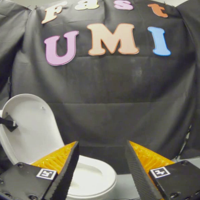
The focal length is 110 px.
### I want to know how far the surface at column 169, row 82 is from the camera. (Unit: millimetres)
672 mm

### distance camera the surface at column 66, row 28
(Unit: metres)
0.653 m

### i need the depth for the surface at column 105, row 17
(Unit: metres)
0.613 m

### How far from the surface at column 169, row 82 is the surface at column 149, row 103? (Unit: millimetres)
231 mm

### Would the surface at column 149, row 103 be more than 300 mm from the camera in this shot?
Yep

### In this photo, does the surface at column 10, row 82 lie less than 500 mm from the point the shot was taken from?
Nope

